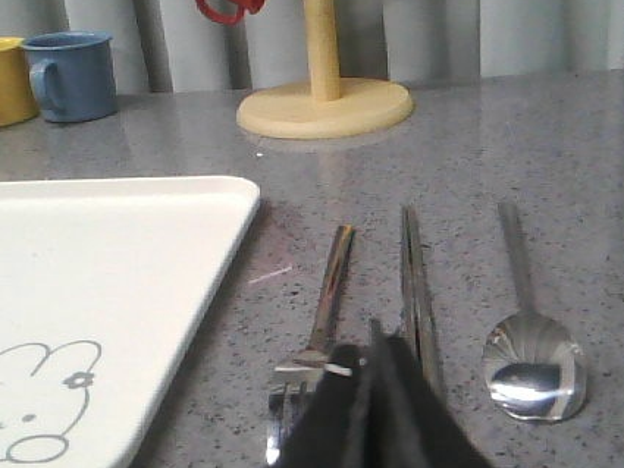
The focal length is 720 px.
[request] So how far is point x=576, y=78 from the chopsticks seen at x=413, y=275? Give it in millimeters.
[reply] 393 mm.
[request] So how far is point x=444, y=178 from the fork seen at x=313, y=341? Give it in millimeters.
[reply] 191 mm.
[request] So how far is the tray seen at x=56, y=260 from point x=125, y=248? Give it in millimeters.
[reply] 35 mm.
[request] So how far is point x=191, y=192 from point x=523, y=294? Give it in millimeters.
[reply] 222 mm.
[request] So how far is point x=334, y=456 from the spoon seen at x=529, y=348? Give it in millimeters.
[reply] 215 mm.
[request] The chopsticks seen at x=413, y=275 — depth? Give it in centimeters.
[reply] 34 cm.
